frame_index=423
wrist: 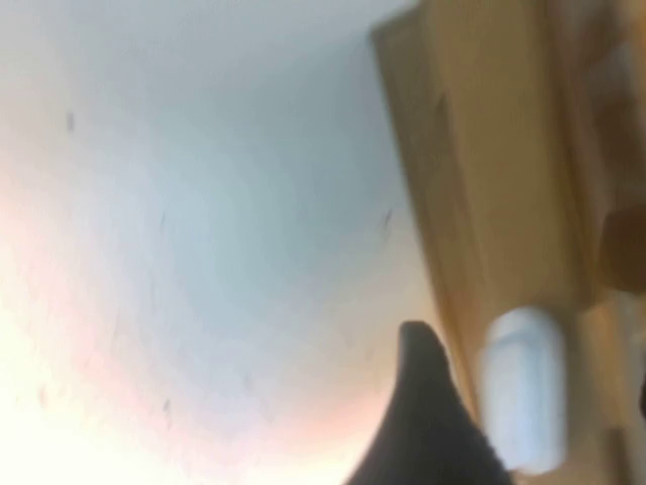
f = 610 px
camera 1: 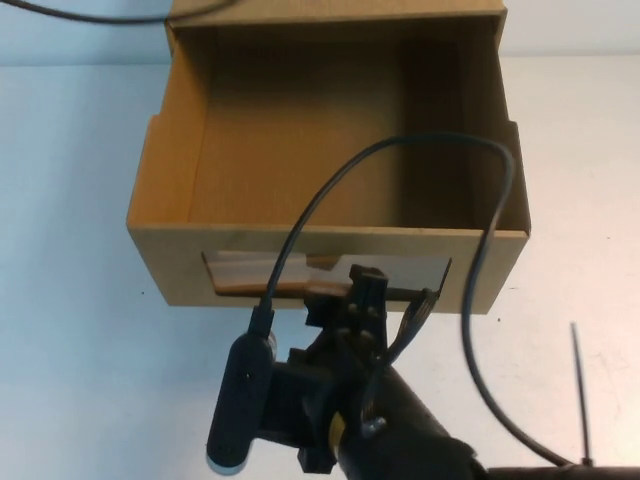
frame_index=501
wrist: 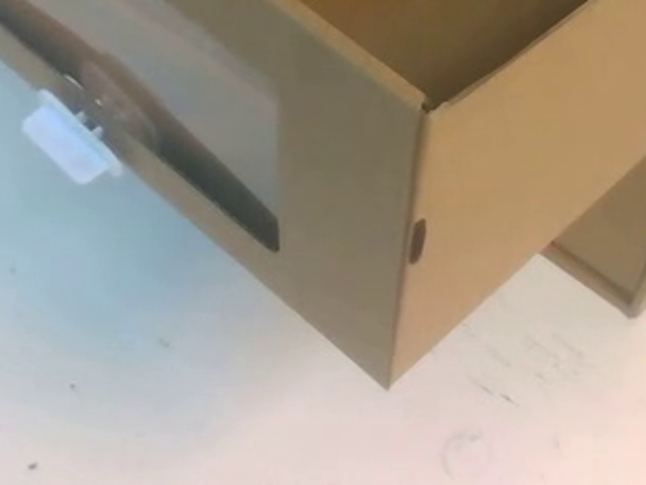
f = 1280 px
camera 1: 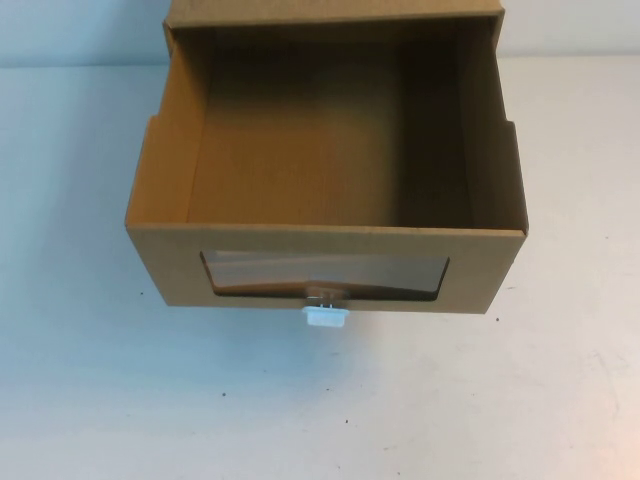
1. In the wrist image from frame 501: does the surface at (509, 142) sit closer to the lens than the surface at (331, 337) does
yes
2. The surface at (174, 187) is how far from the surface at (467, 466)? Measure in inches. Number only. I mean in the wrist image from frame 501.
7.0
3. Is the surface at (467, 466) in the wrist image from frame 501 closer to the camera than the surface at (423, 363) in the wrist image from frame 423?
no
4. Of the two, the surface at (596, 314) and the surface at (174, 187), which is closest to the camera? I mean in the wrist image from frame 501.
surface at (174, 187)
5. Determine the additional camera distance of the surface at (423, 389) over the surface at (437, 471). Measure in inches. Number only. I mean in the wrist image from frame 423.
0.8
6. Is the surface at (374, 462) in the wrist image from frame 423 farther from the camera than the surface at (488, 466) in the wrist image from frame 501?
no
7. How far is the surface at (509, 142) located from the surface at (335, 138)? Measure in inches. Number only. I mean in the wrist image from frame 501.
1.9
